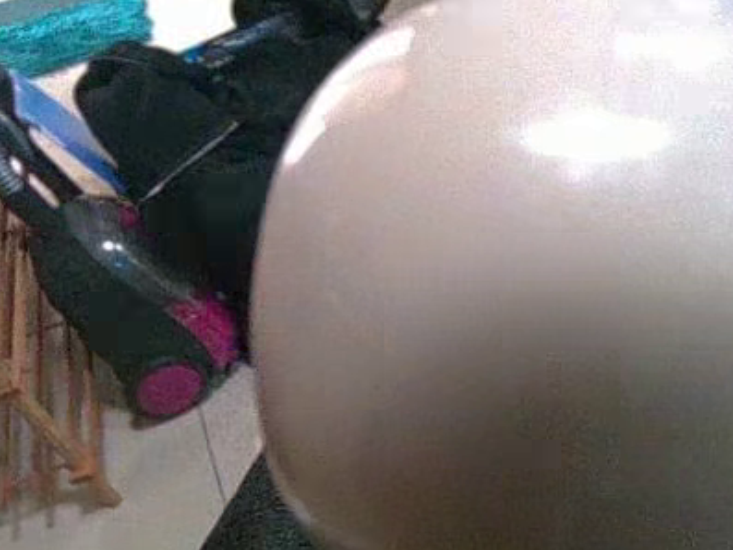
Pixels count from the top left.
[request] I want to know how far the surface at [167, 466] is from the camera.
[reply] 100.9 cm
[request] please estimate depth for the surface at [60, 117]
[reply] 106.1 cm
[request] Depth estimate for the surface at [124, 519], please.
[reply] 96.4 cm
